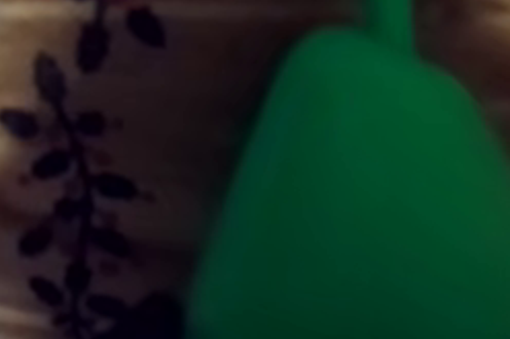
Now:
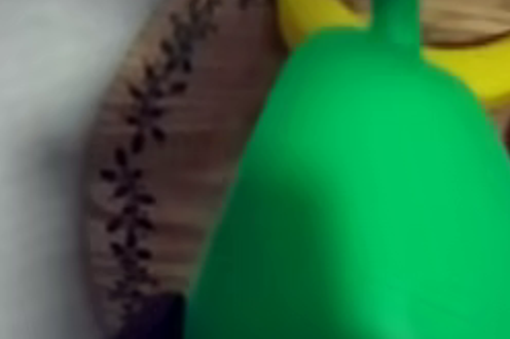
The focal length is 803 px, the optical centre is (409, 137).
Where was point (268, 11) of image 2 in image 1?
out of view
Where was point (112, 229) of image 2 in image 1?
[31, 248]
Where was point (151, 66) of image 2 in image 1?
out of view
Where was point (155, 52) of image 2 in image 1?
out of view
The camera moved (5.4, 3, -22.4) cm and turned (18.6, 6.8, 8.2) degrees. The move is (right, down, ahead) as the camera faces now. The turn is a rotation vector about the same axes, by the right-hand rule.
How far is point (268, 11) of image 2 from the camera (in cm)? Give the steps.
Same point in image 1: out of view, so can't triangulate
Depth: about 35.3 cm
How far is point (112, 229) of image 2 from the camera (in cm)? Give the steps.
Same point in image 1: (31, 248)
Lens distortion: too large to triangulate
Depth: about 33.3 cm
